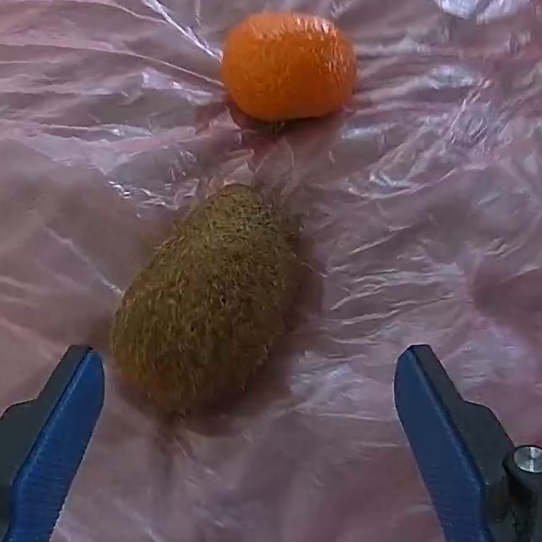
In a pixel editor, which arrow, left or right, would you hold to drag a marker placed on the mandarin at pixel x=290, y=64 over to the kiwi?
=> Left
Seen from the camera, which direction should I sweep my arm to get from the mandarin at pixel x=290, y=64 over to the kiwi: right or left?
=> Left
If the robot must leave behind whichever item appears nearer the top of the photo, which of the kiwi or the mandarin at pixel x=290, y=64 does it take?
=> The kiwi
